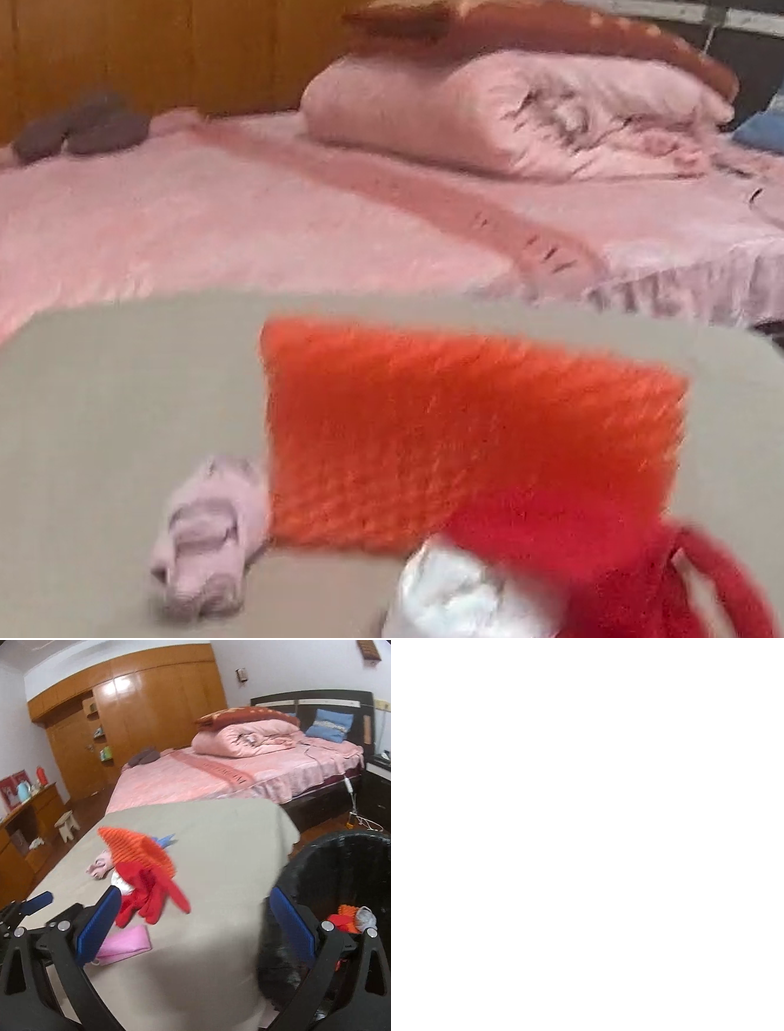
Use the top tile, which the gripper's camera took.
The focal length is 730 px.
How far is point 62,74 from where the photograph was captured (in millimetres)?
2782

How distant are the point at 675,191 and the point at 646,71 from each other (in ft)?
0.81

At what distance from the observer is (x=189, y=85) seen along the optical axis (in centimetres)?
310.4

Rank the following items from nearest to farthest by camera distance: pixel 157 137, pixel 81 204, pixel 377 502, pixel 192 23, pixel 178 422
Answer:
pixel 377 502 → pixel 178 422 → pixel 81 204 → pixel 157 137 → pixel 192 23

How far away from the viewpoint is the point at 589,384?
21.0 cm

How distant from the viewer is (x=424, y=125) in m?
1.24

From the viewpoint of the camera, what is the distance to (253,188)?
3.744 feet

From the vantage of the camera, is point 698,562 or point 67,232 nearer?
point 698,562

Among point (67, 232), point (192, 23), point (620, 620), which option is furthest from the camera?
point (192, 23)

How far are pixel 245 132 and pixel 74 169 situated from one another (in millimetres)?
465

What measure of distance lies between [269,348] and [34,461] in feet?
0.58

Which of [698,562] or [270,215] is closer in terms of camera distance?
[698,562]

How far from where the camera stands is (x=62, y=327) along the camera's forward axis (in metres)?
0.49

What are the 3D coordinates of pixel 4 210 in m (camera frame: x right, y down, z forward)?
(-0.689, -0.236, 1.170)

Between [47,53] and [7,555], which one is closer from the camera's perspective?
[7,555]

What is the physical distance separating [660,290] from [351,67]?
0.83 m

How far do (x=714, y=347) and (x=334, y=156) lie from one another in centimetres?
106.1

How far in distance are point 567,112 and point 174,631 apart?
1155mm

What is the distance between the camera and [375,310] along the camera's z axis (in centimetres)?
49.8

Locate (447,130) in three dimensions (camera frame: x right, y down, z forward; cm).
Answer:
(8.7, -32.3, 119.6)

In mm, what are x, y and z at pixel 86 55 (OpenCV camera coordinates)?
(-1296, -1213, 2805)

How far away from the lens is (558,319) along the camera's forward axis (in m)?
0.49

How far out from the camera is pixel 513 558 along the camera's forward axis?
7.58 inches
